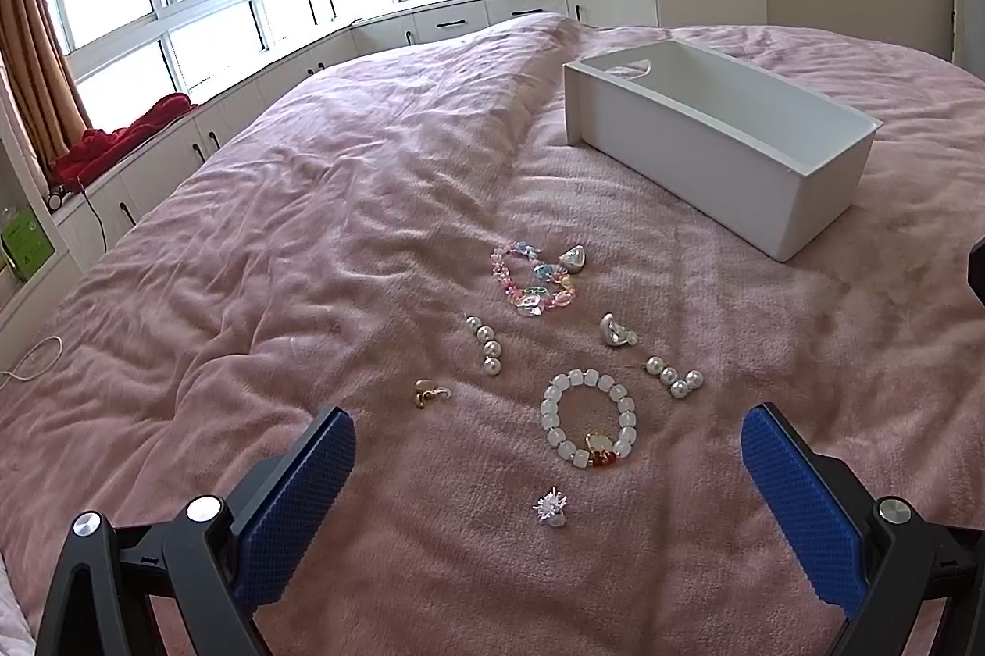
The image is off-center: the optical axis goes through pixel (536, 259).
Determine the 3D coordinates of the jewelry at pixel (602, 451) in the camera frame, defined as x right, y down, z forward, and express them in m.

0.034, 0.103, 0.269

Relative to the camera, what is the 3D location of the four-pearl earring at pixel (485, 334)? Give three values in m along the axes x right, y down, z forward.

-0.042, 0.041, 0.334

